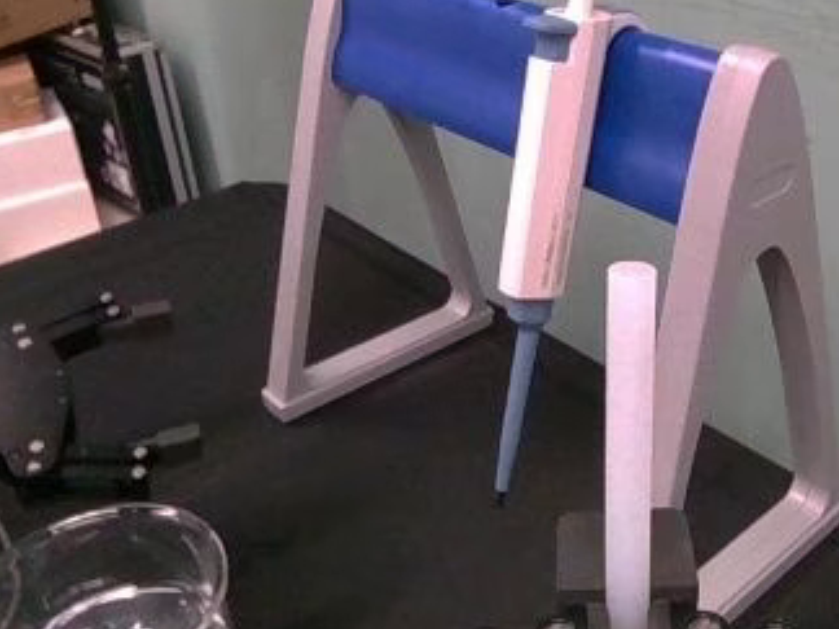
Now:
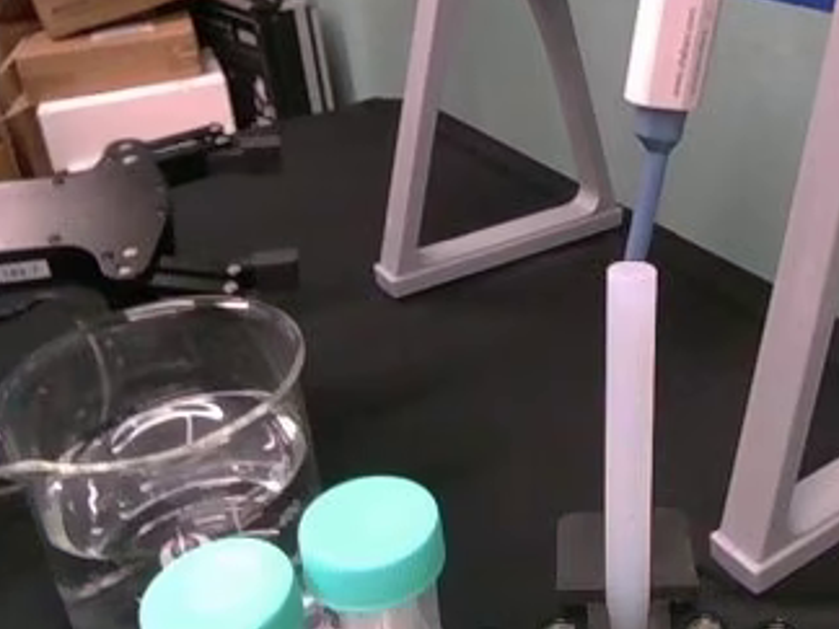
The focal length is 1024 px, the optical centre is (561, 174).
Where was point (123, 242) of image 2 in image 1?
[28, 436]
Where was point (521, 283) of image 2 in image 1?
[403, 396]
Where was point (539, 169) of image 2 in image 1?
[409, 261]
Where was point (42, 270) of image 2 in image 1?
out of view
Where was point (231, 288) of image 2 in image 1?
[140, 473]
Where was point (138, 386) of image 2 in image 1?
[64, 593]
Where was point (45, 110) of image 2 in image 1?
out of view
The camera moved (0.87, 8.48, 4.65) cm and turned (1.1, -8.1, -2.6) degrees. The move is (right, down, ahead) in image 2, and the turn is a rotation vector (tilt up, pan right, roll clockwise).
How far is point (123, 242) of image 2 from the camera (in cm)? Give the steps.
In image 1: (28, 436)
Lens distortion: small
Corrected for the turn = (28, 436) rotated by (-1.1, 8.1, 2.6) degrees = (188, 421)
Shift in y = 421 - 242 = 179 px
Pixels from centre = 421 - 174 = 247 px
Depth = (focal length * move down - pixels from centre * move ahead) / shift = (1024 * 8.48 - 247 * 4.65) / 179 = (8683.52 - 1148.55) / 179 = 7534.97 / 179 = 42.1 cm
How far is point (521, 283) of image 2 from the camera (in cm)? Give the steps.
In image 1: (403, 396)
Lens distortion: small
Corrected for the turn = (403, 396) rotated by (-1.1, 8.1, 2.6) degrees = (538, 410)
Shift in y = 410 - 283 = 127 px
Pixels from centre = 410 - 174 = 236 px
Depth = (focal length * move down - pixels from centre * move ahead) / shift = (1024 * 8.48 - 236 * 4.65) / 127 = (8683.52 - 1097.4) / 127 = 7586.12 / 127 = 59.7 cm
